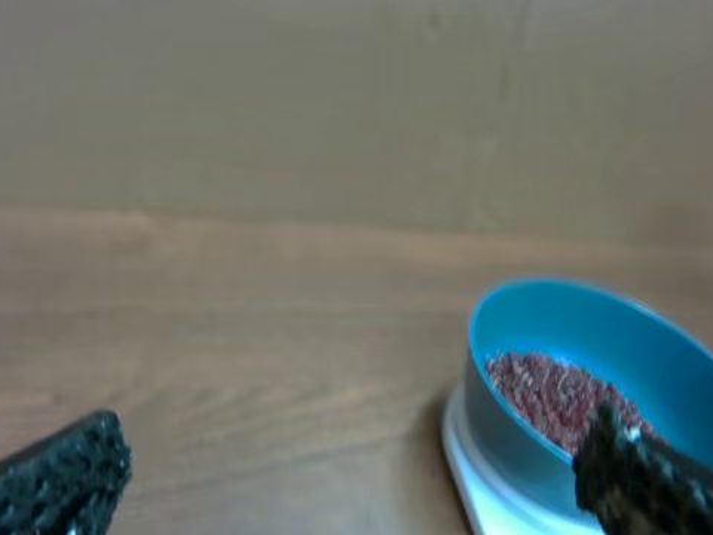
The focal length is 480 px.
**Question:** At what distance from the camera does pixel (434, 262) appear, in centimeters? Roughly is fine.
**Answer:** 54 cm

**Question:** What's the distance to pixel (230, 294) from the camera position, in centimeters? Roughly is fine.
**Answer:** 44 cm

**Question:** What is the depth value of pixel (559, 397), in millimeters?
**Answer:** 318 mm

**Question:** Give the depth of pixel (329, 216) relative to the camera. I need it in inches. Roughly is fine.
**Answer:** 23 in

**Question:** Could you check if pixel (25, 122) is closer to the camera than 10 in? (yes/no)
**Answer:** no

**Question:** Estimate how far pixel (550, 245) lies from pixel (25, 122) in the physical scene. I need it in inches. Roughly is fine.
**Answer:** 24 in

